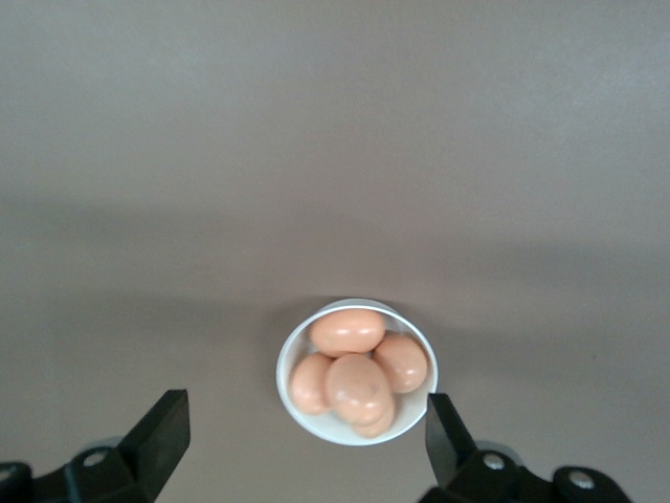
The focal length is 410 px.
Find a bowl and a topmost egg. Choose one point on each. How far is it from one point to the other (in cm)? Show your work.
Bowl: pixel (327, 424), depth: about 31.8 cm
Topmost egg: pixel (348, 330), depth: about 30.2 cm
Gap in the image plane: about 7.9 cm
Depth gap = 31.8 - 30.2 = 1.6 cm
Distance = sqrt(gap in the image plane^2 + depth gap^2) = sqrt(7.9^2 + 1.6^2) = 8.1 cm
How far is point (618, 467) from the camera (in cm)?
36.2
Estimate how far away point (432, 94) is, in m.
0.29
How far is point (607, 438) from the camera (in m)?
0.35
